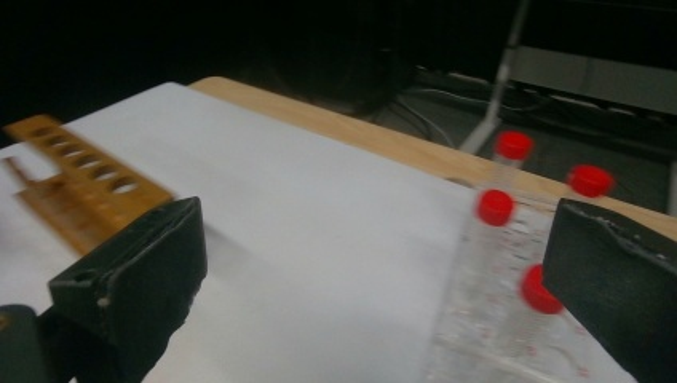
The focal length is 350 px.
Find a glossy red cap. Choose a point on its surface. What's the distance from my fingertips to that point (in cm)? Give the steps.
Where the fingertips would meet: at (365, 211), depth ≈ 11.2 cm
Glossy red cap: at (516, 142), depth ≈ 24.2 cm
Ahead = object depth - fingertip depth = 24.2 - 11.2 = 13.0 cm
Right of the fingertips ≈ 11.6 cm
Down from the fingertips ≈ -4.0 cm
Total distance = sqrt(ahead^2 + right^2 + down^2) = sqrt(13.0^2 + 11.6^2 + (-4.0)^2) = 17.9 cm
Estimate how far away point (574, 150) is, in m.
1.527
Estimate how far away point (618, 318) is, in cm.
6.9
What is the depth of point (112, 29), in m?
1.003
